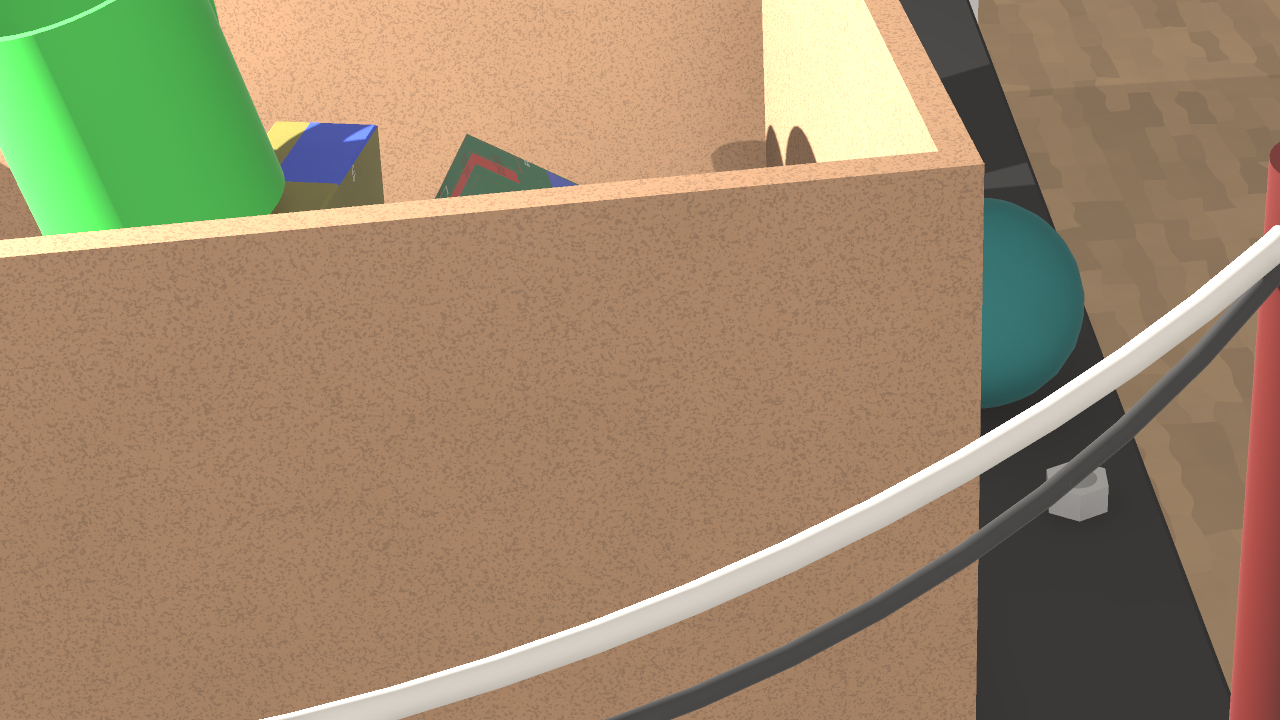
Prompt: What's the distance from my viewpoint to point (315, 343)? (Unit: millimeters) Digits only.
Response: 655

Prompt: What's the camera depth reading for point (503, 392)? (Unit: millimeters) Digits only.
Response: 668

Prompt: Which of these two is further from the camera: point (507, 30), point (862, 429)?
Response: point (507, 30)

